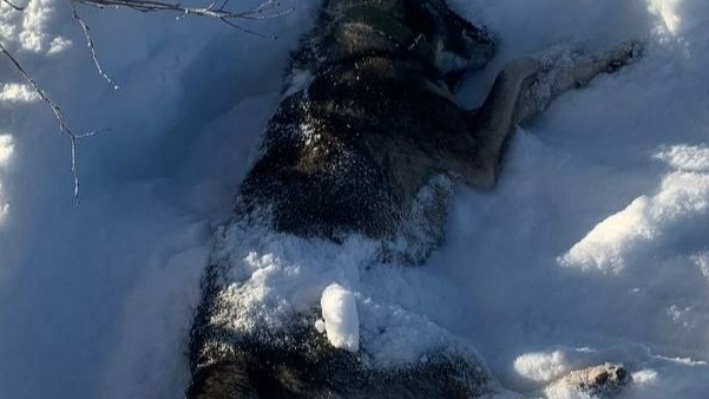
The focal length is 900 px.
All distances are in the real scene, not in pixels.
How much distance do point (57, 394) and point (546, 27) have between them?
116 inches

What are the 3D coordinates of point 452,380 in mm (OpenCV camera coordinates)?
(380, 704, 3468)

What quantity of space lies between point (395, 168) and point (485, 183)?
0.48 meters

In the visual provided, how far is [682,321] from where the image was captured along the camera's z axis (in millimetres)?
3582

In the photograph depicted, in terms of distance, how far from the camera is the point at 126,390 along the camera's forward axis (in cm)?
376

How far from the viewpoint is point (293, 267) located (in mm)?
3590

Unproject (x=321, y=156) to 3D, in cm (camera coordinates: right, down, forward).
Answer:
(-14, -19, 395)

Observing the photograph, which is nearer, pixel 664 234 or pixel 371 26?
pixel 664 234

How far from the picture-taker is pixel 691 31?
4275 mm

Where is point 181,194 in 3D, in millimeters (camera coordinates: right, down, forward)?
(-825, -24, 4403)

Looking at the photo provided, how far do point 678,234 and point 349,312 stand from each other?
4.71 feet

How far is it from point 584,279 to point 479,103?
138 centimetres

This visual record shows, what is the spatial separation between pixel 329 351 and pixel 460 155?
131 centimetres

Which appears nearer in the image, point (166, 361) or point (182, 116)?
point (166, 361)

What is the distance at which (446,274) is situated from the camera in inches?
157

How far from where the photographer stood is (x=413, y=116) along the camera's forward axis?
14.0 feet

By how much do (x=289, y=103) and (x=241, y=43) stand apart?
2.02 ft

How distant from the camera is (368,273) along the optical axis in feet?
12.4

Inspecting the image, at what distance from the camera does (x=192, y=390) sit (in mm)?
3406

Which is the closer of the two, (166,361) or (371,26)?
(166,361)

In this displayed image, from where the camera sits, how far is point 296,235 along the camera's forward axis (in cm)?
372
